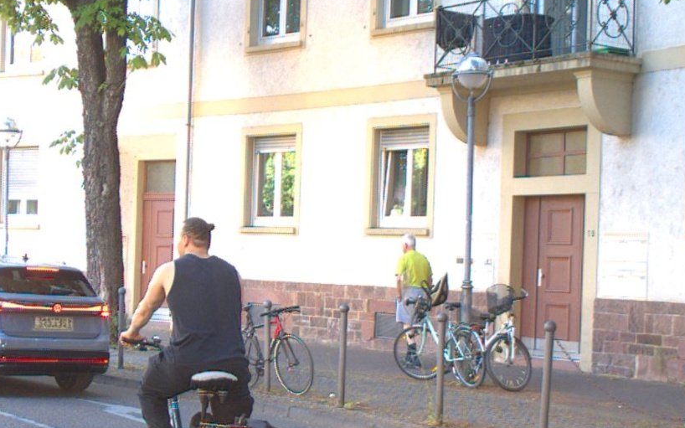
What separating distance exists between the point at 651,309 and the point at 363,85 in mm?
6612

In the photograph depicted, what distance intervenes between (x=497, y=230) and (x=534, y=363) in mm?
4171

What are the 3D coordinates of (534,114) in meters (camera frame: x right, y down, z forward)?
(2.70, -1.34, 19.48)

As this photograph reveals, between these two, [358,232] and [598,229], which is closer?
[598,229]

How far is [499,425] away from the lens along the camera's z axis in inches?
505

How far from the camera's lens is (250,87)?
24002mm

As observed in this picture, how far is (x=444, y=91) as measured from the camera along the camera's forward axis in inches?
778

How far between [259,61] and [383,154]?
3.31 meters

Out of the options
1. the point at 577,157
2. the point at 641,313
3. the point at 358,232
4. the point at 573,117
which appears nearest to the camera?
the point at 641,313

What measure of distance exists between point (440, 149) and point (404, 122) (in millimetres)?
882

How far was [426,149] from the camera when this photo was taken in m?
21.9

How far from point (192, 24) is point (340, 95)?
398 centimetres

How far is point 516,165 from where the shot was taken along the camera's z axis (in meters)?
19.7

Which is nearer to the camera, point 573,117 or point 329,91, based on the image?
point 573,117

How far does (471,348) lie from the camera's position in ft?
53.5

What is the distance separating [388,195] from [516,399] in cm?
755

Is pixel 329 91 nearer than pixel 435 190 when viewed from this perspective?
No

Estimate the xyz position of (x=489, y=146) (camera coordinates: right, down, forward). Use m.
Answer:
(2.14, -0.93, 20.13)

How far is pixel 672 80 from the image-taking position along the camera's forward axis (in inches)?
692

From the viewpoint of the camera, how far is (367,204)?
865 inches

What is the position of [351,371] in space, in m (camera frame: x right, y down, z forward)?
(0.12, 1.96, 17.72)

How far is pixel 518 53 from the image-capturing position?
18.7m

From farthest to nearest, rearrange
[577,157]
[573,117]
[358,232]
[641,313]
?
1. [358,232]
2. [577,157]
3. [573,117]
4. [641,313]
